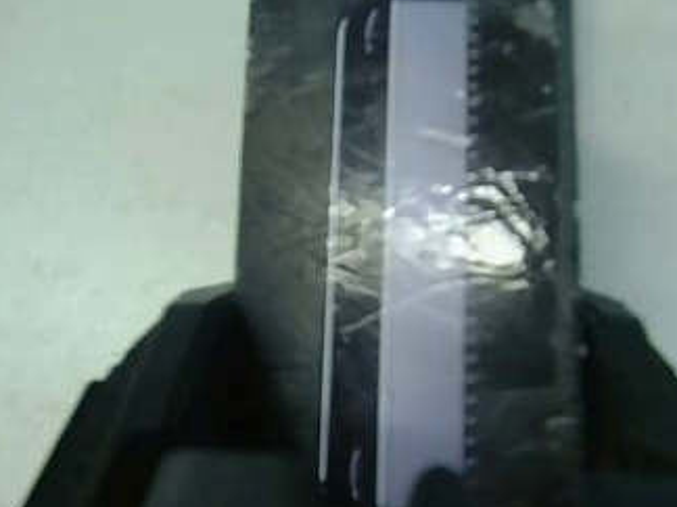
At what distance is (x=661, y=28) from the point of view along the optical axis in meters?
0.168

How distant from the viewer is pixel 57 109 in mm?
159

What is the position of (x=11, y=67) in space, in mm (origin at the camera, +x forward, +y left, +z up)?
(164, 78, 43)

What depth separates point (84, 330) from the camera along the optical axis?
0.449 ft

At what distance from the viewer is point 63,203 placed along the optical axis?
0.149 m

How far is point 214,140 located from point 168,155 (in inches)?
0.44

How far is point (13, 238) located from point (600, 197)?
13.6 centimetres

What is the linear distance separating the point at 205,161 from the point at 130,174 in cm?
1.7

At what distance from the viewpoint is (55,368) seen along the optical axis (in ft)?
0.439

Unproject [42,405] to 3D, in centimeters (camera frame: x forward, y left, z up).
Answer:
(13.1, 6.2, -3.2)

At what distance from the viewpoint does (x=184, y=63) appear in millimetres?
163

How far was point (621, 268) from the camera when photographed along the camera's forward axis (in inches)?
5.58

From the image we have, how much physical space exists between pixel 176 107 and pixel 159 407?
0.100 metres

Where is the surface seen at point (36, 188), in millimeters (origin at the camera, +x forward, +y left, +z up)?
(150, 68, 14)

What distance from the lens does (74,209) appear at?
148 millimetres

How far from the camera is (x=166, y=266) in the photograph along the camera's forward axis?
142 mm
